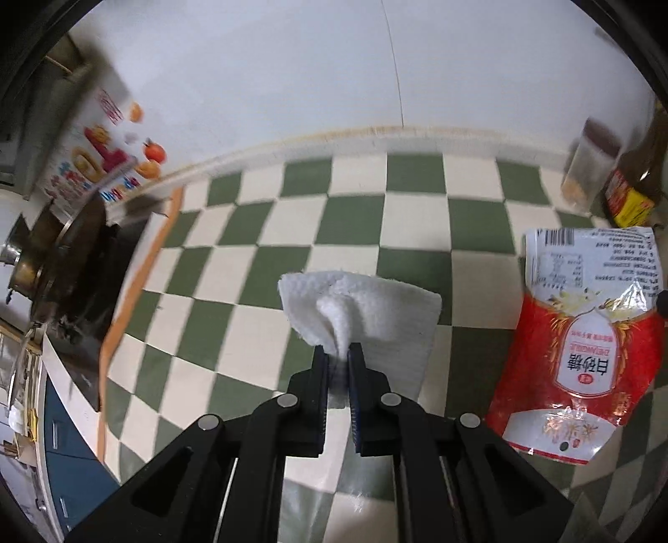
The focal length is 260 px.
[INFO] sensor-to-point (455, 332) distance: 23cm.
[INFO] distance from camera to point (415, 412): 7cm.
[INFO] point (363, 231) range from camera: 31cm.
